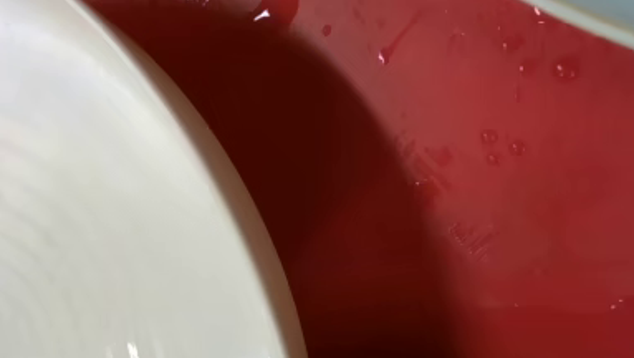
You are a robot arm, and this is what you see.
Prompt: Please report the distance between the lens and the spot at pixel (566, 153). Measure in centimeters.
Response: ~7.8 centimeters.

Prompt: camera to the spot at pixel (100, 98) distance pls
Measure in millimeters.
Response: ~101 millimeters.

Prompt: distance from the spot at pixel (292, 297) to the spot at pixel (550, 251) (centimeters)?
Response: ~4.4 centimeters.

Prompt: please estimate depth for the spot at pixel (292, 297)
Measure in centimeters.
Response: ~9.6 centimeters.

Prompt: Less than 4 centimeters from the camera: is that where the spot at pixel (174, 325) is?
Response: No.

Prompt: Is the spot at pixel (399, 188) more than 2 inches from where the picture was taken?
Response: Yes.

